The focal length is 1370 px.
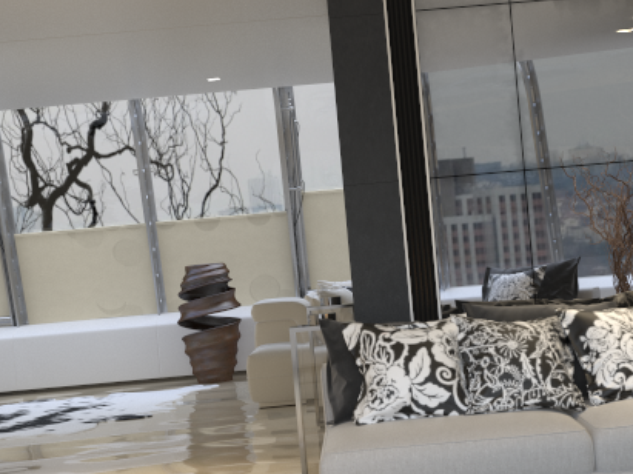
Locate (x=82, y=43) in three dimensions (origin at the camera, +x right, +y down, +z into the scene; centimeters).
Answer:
(-168, -139, 997)

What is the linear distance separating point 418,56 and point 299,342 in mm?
1628

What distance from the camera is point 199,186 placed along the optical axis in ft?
49.0

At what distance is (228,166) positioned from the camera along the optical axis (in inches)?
586

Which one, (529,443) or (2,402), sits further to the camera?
(2,402)

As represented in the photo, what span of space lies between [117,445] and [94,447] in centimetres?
17

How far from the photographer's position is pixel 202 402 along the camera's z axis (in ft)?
40.4

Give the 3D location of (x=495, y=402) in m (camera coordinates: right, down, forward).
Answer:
(0.81, 0.75, 6.17)

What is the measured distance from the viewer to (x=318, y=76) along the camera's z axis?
1286cm

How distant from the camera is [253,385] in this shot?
11.3 m

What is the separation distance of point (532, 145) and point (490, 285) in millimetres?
764

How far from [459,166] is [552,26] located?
878mm

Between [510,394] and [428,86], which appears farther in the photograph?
[428,86]

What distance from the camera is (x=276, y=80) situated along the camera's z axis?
42.5ft

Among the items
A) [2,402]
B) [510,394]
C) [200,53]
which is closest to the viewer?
[510,394]

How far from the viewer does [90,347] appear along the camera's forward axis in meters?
14.8

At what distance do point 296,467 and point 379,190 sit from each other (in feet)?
6.32

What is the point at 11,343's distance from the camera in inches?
583

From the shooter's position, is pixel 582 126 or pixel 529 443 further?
pixel 582 126

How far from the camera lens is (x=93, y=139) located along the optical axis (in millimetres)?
14803

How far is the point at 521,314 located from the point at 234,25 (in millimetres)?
3915

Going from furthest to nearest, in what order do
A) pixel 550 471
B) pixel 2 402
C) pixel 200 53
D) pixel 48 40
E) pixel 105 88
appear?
1. pixel 2 402
2. pixel 105 88
3. pixel 200 53
4. pixel 48 40
5. pixel 550 471

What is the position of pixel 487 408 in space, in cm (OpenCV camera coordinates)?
(78, 78, 616)
